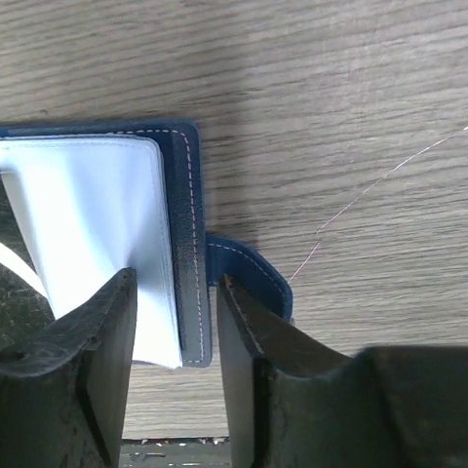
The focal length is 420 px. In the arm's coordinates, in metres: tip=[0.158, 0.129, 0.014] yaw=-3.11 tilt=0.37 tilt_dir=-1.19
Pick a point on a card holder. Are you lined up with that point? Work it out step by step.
Card holder: pixel (209, 255)
Spot straight below the gripper: (177, 277)
Gap right in the image ≈ 0.011 m
Gap up in the image ≈ 0.009 m
Image right, in the arm's axes = (cos(yaw), sin(yaw)) = (cos(-3.11), sin(-3.11)) = (-1.000, -0.032)
Image up, in the arm's axes = (-sin(yaw), cos(yaw)) = (0.032, -1.000)
Move = gap right × image right + gap up × image up = 0.011 × (-1.000, -0.032) + 0.009 × (0.032, -1.000) = (-0.011, -0.009) m
New position = tip + move = (0.158, 0.129) + (-0.011, -0.009) = (0.147, 0.120) m
Distance to move = √((-0.011)² + (-0.009)²) = 0.014 m
Lined up (within 0.02 m)? 0.014 < 0.02, so yes
